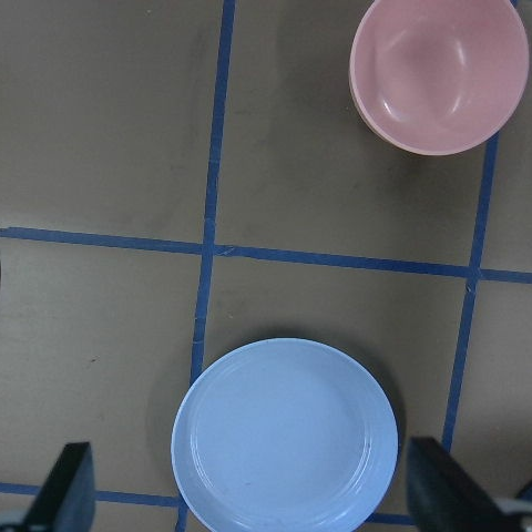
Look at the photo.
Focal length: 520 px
Query: Which horizontal direction does the blue plate at column 286, row 435 take toward the pink plate at column 439, row 67 in this image, right or left?
Result: Right.
Query: vertically in the picture, does the blue plate at column 286, row 435 go down or up to reach the pink plate at column 439, row 67?
Result: Up.
Query: Can you tell me whether moving the gripper 0.4 metres forward would bring its fingertips beyond the pink plate at column 439, row 67?
Result: Yes.
